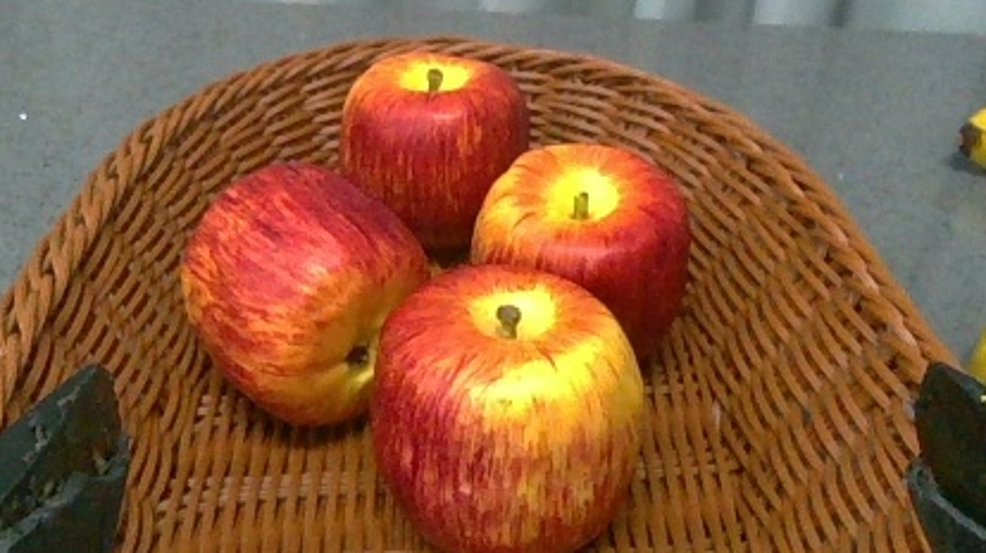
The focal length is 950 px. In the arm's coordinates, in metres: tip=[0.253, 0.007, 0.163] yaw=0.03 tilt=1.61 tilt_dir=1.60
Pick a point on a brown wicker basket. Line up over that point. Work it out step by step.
Brown wicker basket: at (775, 549)
Where the gripper would land: below the image
Error right in the image: about 0.092 m
Error up in the image: about 0.096 m
Image right, in the arm's axes = (cos(yaw), sin(yaw)) = (cos(0.03), sin(0.03)) = (1.000, 0.030)
Image up, in the arm's axes = (-sin(yaw), cos(yaw)) = (-0.030, 1.000)
Move = error right * image right + error up * image up = 0.092 * (1.000, 0.030) + 0.096 * (-0.030, 1.000) = (0.089, 0.099) m
Goal = tip + move = (0.253, 0.007) + (0.089, 0.099) = (0.342, 0.106) m
Length of the move = sqrt(0.089^2 + 0.099^2) = 0.133 m
Already lined up (within 0.02 m)? 0.133 >= 0.02, so no
